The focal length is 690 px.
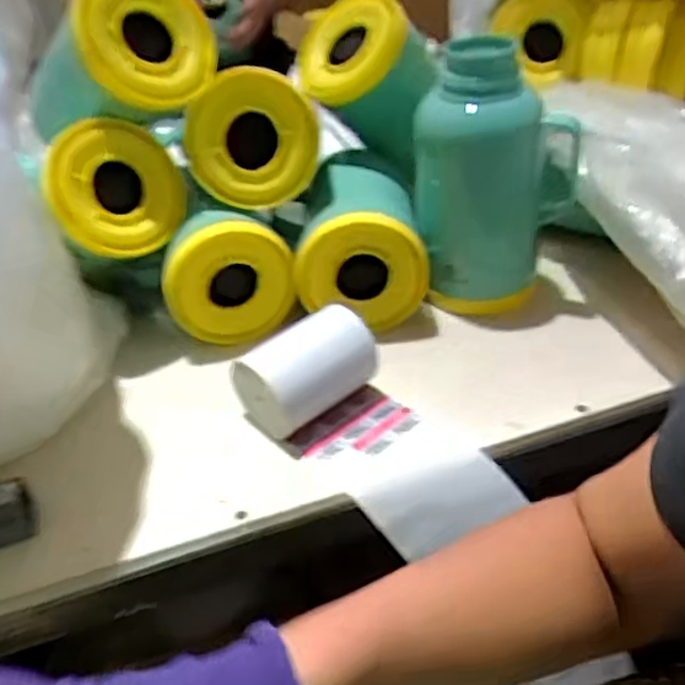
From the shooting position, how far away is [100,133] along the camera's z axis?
0.656 metres

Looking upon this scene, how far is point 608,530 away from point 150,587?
14.12 inches

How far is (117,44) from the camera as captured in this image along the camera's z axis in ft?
2.061

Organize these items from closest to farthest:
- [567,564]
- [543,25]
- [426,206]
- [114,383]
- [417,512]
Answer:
1. [567,564]
2. [417,512]
3. [114,383]
4. [426,206]
5. [543,25]

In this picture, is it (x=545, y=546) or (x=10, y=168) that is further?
(x=10, y=168)

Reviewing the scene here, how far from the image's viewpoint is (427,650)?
1.050ft

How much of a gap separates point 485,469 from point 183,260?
338 millimetres

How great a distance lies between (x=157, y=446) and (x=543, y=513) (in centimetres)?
36.2

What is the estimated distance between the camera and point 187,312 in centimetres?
69.3

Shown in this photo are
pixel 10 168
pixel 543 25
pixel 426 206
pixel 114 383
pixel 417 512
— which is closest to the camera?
pixel 10 168

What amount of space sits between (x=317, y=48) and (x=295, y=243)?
33.1 centimetres

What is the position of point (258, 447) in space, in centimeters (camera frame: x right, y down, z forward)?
(-7.5, 9.4, 61.8)

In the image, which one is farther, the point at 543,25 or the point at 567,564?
the point at 543,25

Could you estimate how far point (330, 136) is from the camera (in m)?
1.109

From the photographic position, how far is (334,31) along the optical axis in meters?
0.906

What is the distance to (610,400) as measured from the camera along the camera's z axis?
0.625 metres

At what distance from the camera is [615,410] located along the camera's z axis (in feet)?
2.045

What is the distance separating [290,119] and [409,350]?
267 mm

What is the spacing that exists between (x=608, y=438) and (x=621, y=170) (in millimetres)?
267

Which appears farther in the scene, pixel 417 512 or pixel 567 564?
pixel 417 512

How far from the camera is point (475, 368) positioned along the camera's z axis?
678 millimetres

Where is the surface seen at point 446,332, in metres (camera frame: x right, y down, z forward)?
(0.108, -0.011, 0.718)

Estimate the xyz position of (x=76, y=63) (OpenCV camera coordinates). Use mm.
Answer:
(-248, -261, 646)
